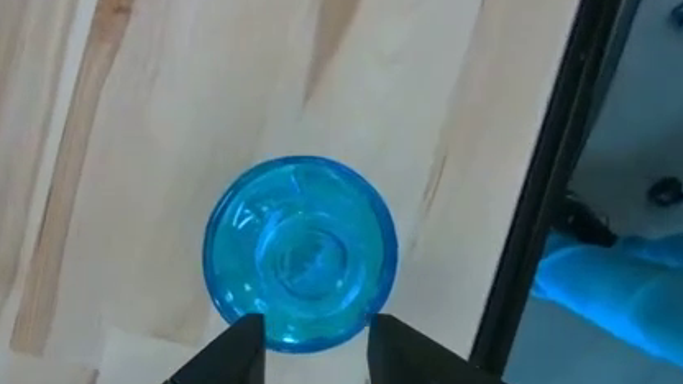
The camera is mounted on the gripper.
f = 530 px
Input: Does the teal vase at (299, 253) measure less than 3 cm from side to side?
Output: no
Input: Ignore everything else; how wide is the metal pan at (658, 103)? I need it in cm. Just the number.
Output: can't see any metal pan
